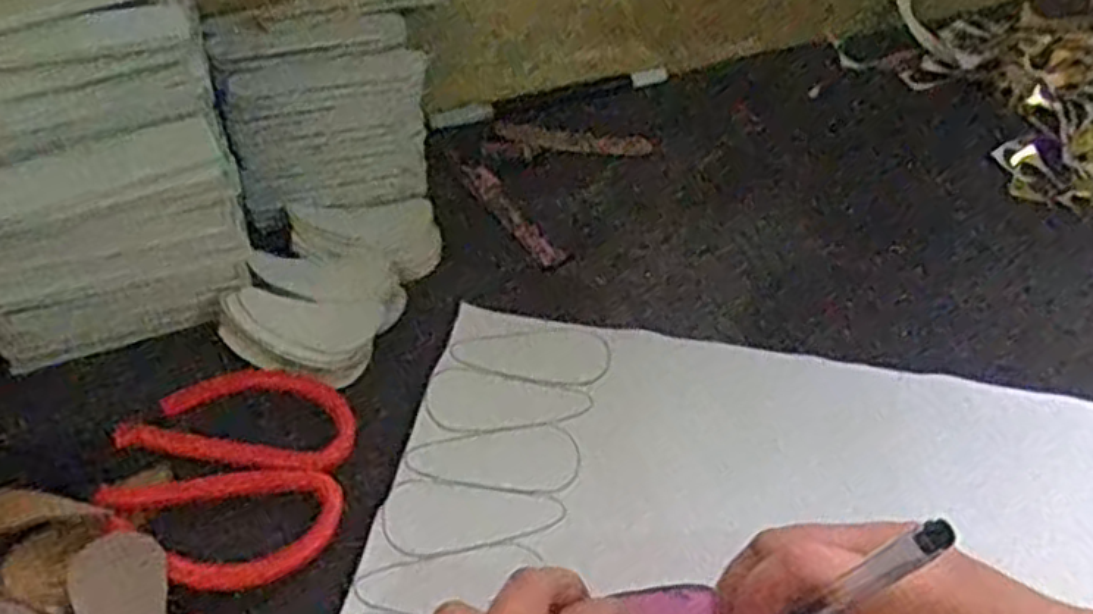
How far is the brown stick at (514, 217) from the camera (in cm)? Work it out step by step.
Endpoints: (449, 149), (559, 266)
Actual size ≈ 8.4 cm
Apparent size = √((559 - 449)² + (266 - 149)²) = 161 px
Focal length ≈ 930 px
Distance from the camera = focal length × actual size / apparent size = 930 × 8.4 / 161 = 48.5 cm
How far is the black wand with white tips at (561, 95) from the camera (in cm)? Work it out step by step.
Endpoints: (428, 122), (671, 73)
Actual size ≈ 14.4 cm
Apparent size = √((671 - 428)² + (122 - 73)²) = 248 px
Distance from the camera = focal length × actual size / apparent size = 930 × 14.4 / 248 = 54.0 cm
